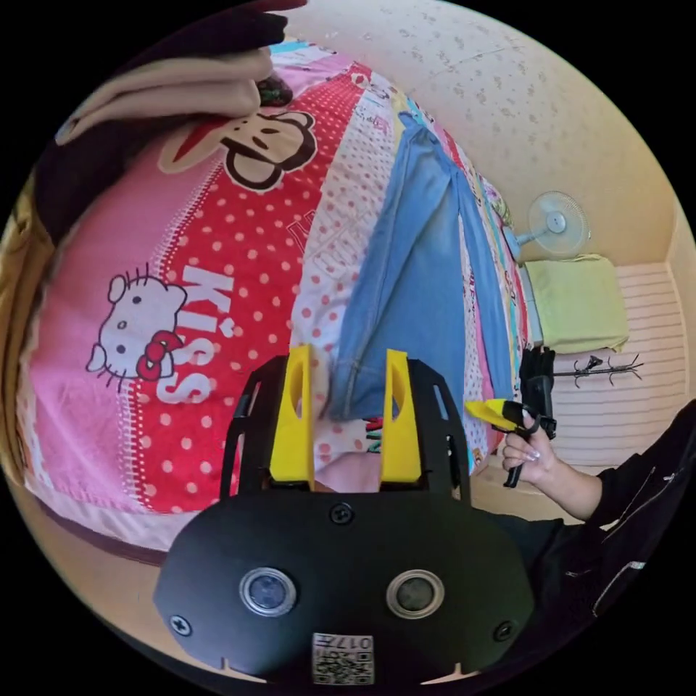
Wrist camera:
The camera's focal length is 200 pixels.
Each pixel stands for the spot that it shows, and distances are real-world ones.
How far is the spot at (x=297, y=316) located from the spot at (x=230, y=338)? Tell me briefly.
4.0 cm or so.

For the spot at (x=442, y=502) and the spot at (x=221, y=236), whose distance to the camera is larger? Tell me briefly.
The spot at (x=221, y=236), by depth.

Say which is nearer to the lens: the spot at (x=293, y=267) or the spot at (x=230, y=338). Tell me briefly.
Going with the spot at (x=230, y=338).

closer one? the spot at (x=230, y=333) / the spot at (x=297, y=316)
Tell me briefly.
The spot at (x=230, y=333) is closer to the camera.

Give me the depth of the spot at (x=201, y=326). Tell me briefly.
8.5 cm.

distance the spot at (x=230, y=333) and the spot at (x=293, y=267)
Tell me briefly.
The distance is about 5.5 cm.

